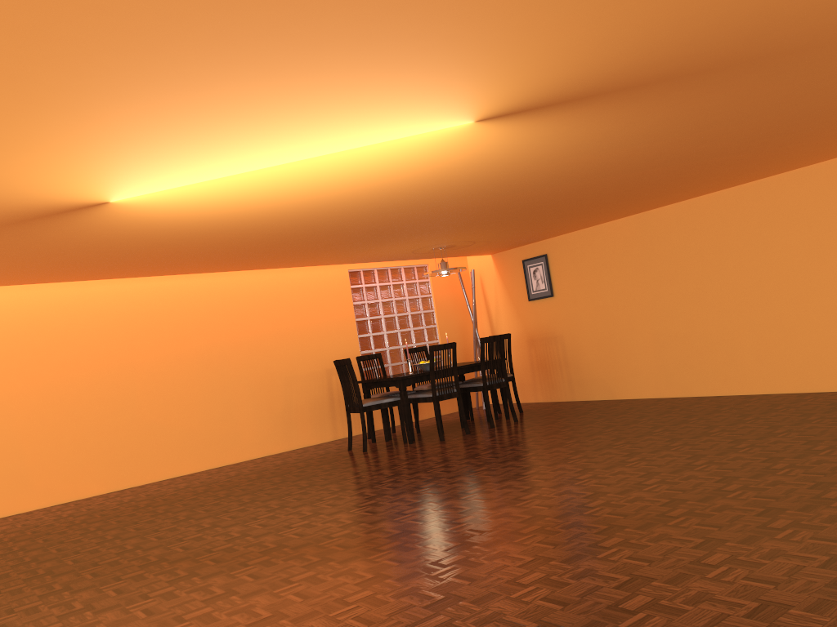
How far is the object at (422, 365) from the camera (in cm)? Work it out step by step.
Edge pixels: (412, 365), (431, 366)
True span ≈ 17.9 cm
Span in the image = √((431 − 412)² + (366 − 365)²) = 19 px
Focal length ≈ 720 px
Distance from the camera = focal length × true span ÷ span in the image = 720 × 17.9 ÷ 19 = 678.3 cm
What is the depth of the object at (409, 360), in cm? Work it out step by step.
Edge pixels: (406, 345), (411, 373)
True span ≈ 26.0 cm
Span in the image = √((411 − 406)² + (373 − 345)²) = 28 px
Distance from the camera = focal length × true span ÷ span in the image = 720 × 26.0 ÷ 28 = 668.6 cm
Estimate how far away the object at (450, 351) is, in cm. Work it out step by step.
Edge pixels: (445, 332), (453, 366)
True span ≈ 32.9 cm
Span in the image = √((453 − 445)² + (366 − 332)²) = 35 px
Distance from the camera = focal length × true span ÷ span in the image = 720 × 32.9 ÷ 35 = 676.8 cm
